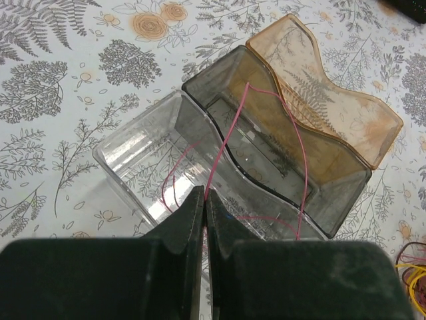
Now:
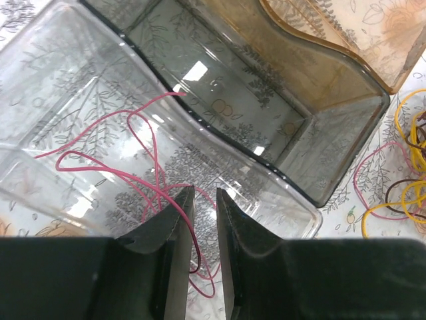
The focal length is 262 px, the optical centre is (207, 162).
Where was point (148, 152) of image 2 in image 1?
hidden
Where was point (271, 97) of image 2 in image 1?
[289, 171]
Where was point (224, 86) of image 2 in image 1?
[256, 160]
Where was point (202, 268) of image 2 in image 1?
hidden
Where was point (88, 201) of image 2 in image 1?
hidden
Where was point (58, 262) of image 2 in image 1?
on the gripper
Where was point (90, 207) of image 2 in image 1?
hidden
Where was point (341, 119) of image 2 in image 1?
[341, 187]
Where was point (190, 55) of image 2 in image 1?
[233, 137]
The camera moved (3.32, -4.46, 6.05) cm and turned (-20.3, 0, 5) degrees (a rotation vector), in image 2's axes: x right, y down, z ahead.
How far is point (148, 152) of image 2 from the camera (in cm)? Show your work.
In image 1: hidden, so can't triangulate
Depth by eye: about 17.8 cm
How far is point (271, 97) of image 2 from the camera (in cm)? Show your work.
In image 1: (289, 171)
Lens distortion: small
With the camera's turn undone = (289, 171) rotated by (20.3, 0, -5) degrees = (290, 67)
Parallax in y = 67 - 97 = -30 px
Pixels from centre = 67 - 162 = -95 px
Depth = (focal length * move down - pixels from centre * move ahead) / parallax = (262 * (-4.46) - (-95) * 6.05) / (-30) = (-1168.52 - (-574.75)) / (-30) = -593.77 / (-30) = 19.8 cm
